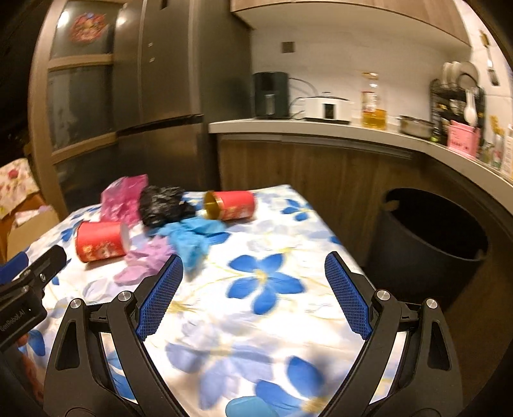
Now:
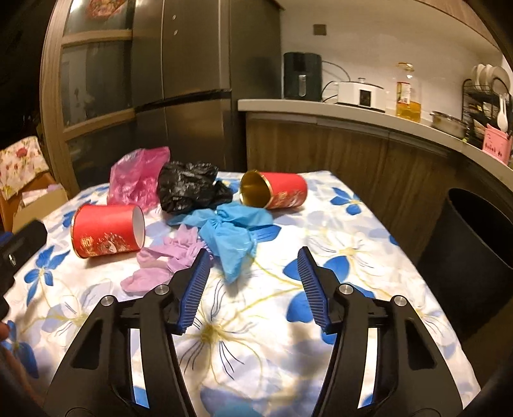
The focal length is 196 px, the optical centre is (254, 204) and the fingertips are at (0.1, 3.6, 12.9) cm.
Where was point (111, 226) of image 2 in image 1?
[104, 237]
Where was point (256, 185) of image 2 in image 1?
[214, 202]
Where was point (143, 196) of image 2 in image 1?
[128, 215]
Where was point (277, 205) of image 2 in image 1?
[229, 217]
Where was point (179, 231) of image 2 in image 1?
[154, 239]
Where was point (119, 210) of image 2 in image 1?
[110, 226]
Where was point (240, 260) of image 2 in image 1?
[195, 257]
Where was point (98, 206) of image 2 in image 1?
[93, 223]
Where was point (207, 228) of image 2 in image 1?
[173, 236]
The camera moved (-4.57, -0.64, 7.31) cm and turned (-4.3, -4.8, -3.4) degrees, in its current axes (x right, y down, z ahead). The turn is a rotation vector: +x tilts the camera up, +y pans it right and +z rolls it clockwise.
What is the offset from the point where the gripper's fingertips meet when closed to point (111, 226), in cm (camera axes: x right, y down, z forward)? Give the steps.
In image 1: (104, 237)
Lens distortion: too large to triangulate
Estimated depth ≈ 16.7 cm
Right of the camera ≈ -15.3 cm
Down from the camera ≈ 2.4 cm
Offset = (right, down, depth) - fingertips = (-15.3, 2.4, 16.7) - (0.1, 3.6, 12.9) = (-15.4, -1.2, 3.8) cm
Between the fingers? no
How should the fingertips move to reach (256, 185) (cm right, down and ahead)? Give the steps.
In image 1: (214, 202)
Lens distortion: small
With the camera's turn undone = (214, 202) rotated by (4.3, 4.8, 3.4) degrees = (231, 186)
Parallax in x = 231 - 256 = -25 px
Pixels from centre = 231 - 254 = -23 px
Depth = (focal length * move right - pixels from centre * move ahead) / parallax = (196 * (-4.57) - (-23) * 7.31) / (-25) = (-895.72 - (-168.13)) / (-25) = -727.59 / (-25) = 29.1 cm
Right of the camera = (x - centre x) * depth / focal length = (256 - 254) * 29.1 / 196 = 0.3 cm
Down from the camera = (y - centre y) * depth / focal length = (185 - 204) * 29.1 / 196 = -2.8 cm
Offset = (right, down, depth) - fingertips = (0.3, -2.8, 29.1) - (0.1, 3.6, 12.9) = (0.2, -6.4, 16.2) cm
Between the fingers? no
